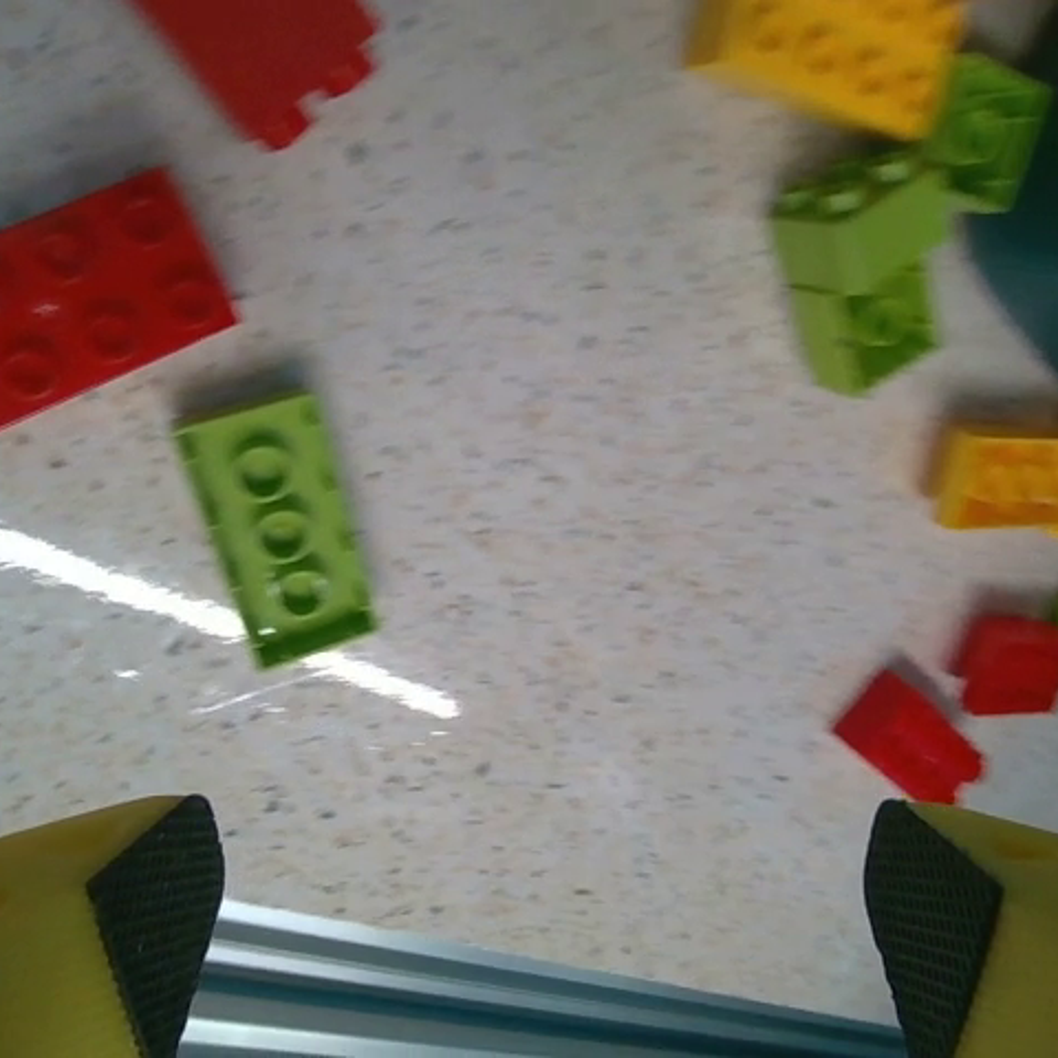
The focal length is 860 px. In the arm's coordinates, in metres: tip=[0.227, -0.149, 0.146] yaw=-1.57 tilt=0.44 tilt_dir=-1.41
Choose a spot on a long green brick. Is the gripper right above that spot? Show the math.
Long green brick: pixel (871, 214)
Where the gripper would land: (317, 482)
Error right in the picture ≈ 0.135 m
Error up in the picture ≈ 0.055 m
Picture right, in the arm's axes = (cos(yaw), sin(yaw)) = (cos(-1.57), sin(-1.57)) = (0.001, -1.000)
Picture up, in the arm's axes = (-sin(yaw), cos(yaw)) = (1.000, 0.001)
Move = error right * picture right + error up * picture up = 0.135 * (0.001, -1.000) + 0.055 * (1.000, 0.001) = (0.055, -0.135) m
New position = tip + move = (0.227, -0.149) + (0.055, -0.135) = (0.282, -0.284) m
Length of the move = sqrt(0.055^2 + (-0.135)^2) = 0.146 m
Lined up (within 0.02 m)? 0.146 >= 0.02, so no
